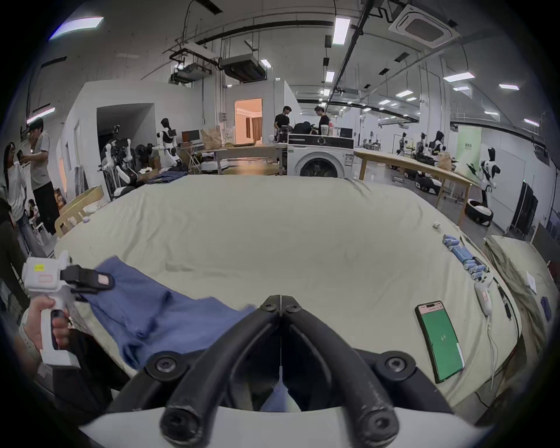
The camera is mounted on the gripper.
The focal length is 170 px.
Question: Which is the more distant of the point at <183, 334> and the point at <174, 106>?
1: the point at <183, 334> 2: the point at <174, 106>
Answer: 2

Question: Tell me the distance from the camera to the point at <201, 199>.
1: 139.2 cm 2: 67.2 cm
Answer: 2

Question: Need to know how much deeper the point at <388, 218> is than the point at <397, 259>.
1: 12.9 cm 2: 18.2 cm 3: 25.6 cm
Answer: 2

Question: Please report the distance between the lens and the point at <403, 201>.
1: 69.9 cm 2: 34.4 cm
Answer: 1

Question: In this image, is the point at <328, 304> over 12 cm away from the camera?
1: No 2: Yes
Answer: 2

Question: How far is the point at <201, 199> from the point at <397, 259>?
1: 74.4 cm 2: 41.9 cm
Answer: 1

